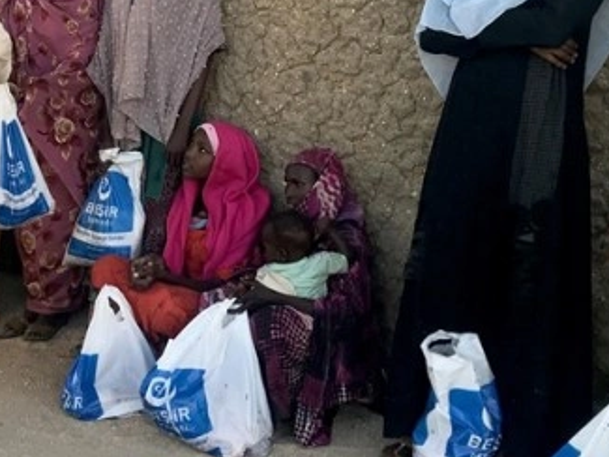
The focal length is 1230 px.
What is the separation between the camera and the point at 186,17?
178 inches

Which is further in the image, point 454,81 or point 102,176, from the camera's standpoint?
point 102,176

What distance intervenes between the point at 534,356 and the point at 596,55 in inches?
34.4

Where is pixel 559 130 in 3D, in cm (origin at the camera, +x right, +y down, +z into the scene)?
(69, -27, 337)

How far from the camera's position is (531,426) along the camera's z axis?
3.42 metres

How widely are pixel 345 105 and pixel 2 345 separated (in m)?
1.68

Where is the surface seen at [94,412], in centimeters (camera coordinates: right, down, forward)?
(-69, 61, 407)

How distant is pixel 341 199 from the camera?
4.19m

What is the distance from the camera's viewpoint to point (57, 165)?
4.65m

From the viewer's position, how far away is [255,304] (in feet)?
12.7

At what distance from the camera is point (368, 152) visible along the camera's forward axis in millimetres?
4258

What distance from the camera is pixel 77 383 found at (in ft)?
13.3

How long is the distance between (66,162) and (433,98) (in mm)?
1471

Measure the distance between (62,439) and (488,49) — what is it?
179 cm

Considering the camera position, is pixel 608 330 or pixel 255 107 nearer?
pixel 608 330

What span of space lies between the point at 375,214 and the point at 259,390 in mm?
819

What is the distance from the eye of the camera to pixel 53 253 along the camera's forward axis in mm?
4749

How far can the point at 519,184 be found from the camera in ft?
11.1

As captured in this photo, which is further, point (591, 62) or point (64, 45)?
point (64, 45)

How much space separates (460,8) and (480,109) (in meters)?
0.29

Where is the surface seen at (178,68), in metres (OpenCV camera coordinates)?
(-0.47, -0.59, 4.54)
